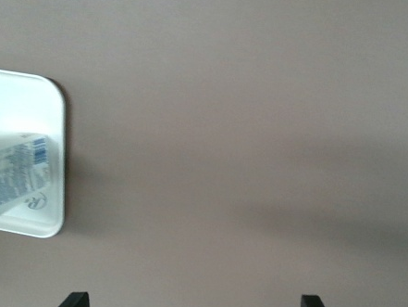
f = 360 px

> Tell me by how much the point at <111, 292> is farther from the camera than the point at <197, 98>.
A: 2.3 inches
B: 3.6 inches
B
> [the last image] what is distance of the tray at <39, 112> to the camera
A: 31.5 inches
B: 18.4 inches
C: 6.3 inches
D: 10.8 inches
B
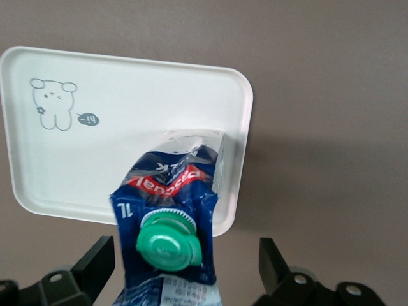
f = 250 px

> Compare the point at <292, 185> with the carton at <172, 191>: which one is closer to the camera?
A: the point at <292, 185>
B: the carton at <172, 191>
B
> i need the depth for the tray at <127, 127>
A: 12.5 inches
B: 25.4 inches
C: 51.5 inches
A
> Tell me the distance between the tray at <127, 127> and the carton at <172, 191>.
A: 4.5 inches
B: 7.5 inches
B
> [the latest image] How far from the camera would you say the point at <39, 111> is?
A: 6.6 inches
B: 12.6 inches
B
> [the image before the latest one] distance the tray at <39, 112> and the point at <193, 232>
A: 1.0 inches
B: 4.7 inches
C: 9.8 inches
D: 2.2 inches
C
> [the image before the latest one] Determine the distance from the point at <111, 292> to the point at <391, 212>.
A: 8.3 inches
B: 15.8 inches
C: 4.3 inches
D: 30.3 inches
B
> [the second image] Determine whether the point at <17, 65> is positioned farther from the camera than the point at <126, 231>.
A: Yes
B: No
A
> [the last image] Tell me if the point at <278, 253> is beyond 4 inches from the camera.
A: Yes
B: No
A
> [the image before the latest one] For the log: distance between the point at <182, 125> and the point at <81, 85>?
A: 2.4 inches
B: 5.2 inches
B
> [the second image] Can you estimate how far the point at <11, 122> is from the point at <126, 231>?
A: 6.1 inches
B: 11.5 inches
B
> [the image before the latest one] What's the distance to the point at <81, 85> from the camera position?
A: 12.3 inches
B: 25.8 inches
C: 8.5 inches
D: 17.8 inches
D
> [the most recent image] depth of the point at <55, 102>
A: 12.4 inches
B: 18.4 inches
A
